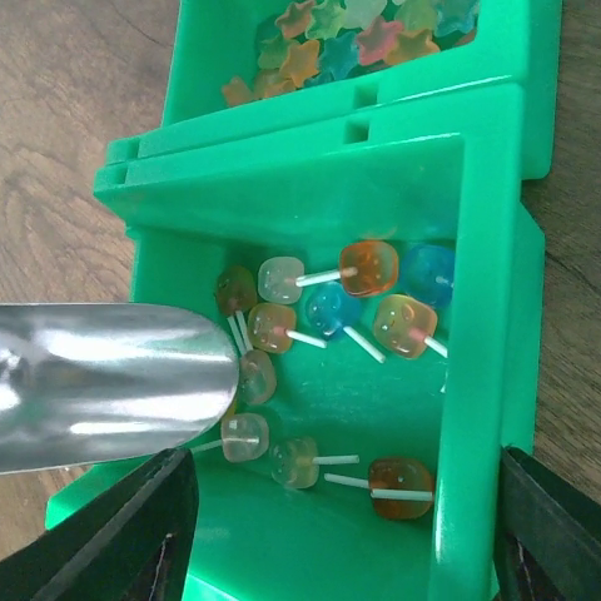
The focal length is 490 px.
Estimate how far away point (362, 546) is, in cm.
14.4
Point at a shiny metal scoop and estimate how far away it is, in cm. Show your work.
Pixel: (43, 387)
Edge pixels: (85, 304), (85, 462)
Span in the image = 462 - 304 = 158 px
Real span ~ 5.5 cm
Depth = focal length * real span / span in the image = 490 * 5.5 / 158 = 17.1 cm
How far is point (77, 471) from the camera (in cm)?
28.8
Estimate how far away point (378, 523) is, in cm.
16.2
